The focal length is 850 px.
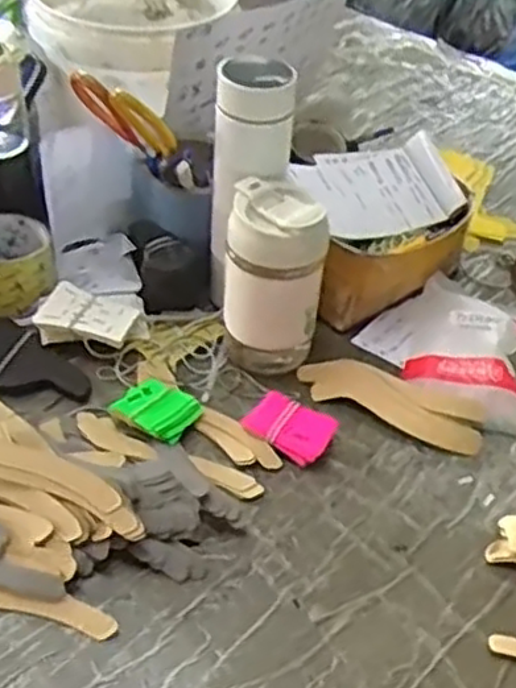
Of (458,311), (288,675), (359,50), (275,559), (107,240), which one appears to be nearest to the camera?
(288,675)

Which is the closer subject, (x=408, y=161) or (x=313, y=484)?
(x=313, y=484)

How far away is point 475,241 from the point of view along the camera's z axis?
93.5 cm

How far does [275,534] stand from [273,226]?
0.792ft

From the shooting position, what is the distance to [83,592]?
588 mm

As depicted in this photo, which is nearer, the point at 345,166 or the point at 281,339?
the point at 281,339

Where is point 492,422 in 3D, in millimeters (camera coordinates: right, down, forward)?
(203, 68, 721)

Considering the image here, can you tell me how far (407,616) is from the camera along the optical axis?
1.900 ft

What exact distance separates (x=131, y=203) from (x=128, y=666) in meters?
0.495

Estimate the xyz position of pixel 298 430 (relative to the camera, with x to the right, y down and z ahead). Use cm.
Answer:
(3.4, 7.1, 69.2)

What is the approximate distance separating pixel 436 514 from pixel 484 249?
0.381 meters

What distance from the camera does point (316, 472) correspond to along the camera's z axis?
2.236 feet

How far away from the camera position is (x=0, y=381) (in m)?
0.748

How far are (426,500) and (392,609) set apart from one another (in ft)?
0.345

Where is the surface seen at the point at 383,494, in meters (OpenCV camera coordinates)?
(0.100, 0.120, 0.662)

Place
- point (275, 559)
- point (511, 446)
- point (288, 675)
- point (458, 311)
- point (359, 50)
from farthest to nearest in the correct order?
point (359, 50) > point (458, 311) > point (511, 446) > point (275, 559) > point (288, 675)

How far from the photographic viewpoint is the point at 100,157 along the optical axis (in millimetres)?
850

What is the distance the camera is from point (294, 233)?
67.8cm

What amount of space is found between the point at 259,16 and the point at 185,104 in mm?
111

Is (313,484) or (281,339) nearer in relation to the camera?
(313,484)

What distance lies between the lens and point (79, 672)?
53.6 centimetres

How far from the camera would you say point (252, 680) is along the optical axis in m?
0.535

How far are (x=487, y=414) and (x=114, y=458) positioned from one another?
1.046 feet
